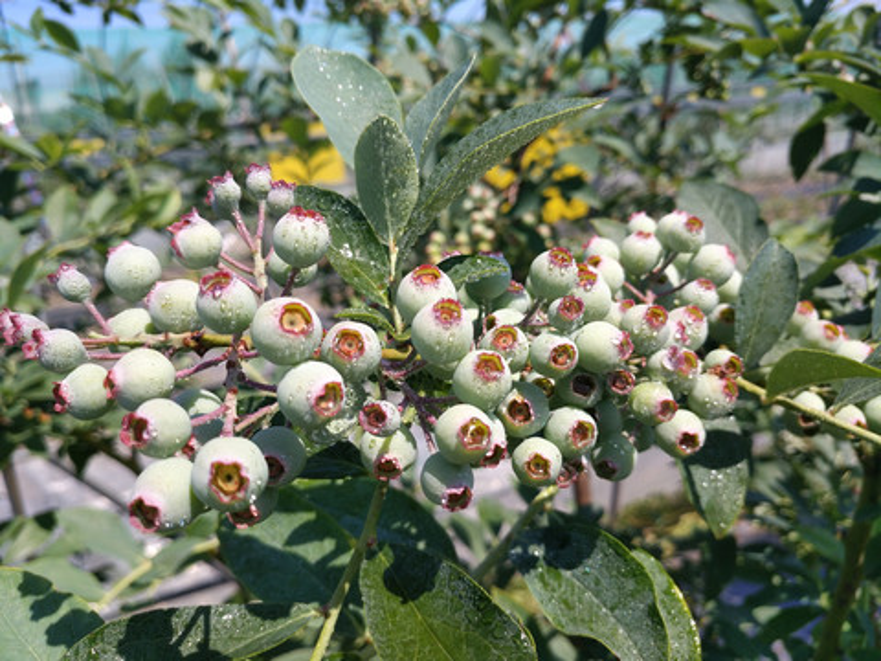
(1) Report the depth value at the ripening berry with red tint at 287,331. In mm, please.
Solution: 192 mm
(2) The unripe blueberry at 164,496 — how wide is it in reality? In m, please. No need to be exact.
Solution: 0.01 m
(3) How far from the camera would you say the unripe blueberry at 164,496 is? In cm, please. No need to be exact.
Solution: 19 cm
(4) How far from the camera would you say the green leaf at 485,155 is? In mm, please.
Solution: 203 mm
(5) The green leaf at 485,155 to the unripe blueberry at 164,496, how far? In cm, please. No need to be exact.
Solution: 8 cm
